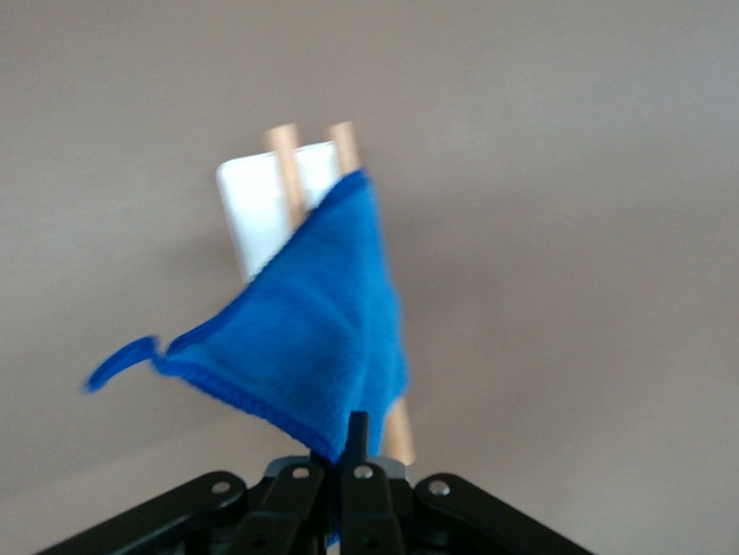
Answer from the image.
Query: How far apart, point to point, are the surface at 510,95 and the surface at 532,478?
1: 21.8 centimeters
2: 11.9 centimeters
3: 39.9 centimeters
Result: 3
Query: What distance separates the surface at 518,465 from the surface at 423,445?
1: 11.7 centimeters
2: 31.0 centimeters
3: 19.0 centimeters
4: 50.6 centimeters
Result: 1
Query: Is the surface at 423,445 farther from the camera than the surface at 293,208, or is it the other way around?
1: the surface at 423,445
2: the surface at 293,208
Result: 1
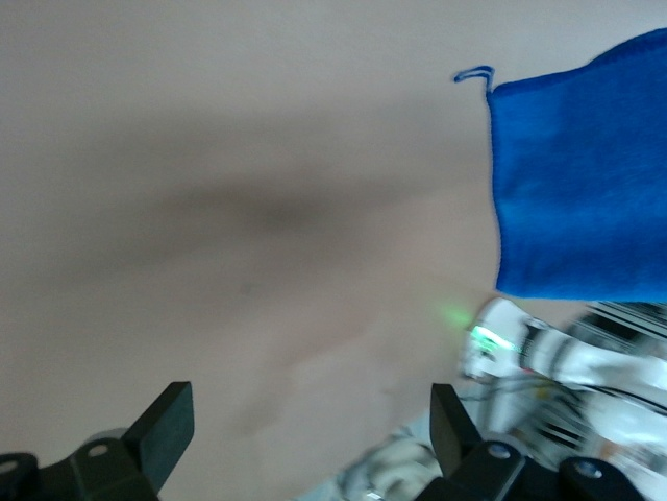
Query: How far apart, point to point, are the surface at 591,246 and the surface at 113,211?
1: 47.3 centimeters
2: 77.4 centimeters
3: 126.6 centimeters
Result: 1
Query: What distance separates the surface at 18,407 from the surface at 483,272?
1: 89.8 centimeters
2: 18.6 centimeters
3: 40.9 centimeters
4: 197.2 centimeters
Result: 1
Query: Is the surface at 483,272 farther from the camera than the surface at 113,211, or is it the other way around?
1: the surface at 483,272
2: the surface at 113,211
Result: 1
